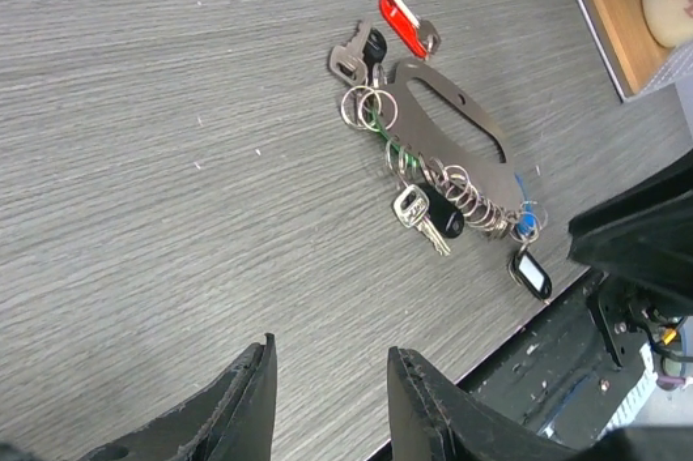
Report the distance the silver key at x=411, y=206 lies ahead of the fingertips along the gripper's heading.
17 cm

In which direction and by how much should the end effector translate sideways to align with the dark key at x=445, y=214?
Right 7 cm

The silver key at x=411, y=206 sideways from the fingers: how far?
Right 5 cm

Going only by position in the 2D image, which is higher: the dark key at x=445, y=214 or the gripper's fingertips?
The dark key at x=445, y=214

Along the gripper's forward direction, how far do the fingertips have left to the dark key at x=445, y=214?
17 cm

